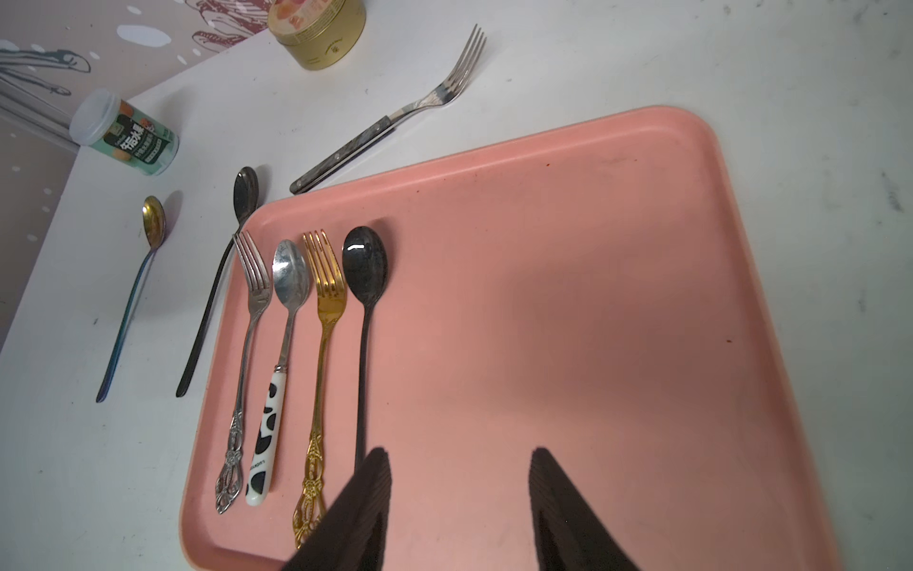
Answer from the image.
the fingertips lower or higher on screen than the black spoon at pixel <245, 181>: lower
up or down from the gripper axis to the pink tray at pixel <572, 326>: down
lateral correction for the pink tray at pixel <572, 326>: right
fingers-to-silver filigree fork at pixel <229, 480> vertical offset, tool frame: down: 5.8 in
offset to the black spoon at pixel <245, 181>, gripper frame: left: 8.4 in, up: 1.2 in and forward: 10.4 in
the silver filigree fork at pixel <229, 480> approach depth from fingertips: 3.6 in
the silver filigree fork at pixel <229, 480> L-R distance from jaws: left: 6.8 in
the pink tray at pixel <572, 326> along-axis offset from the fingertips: 4.0 in
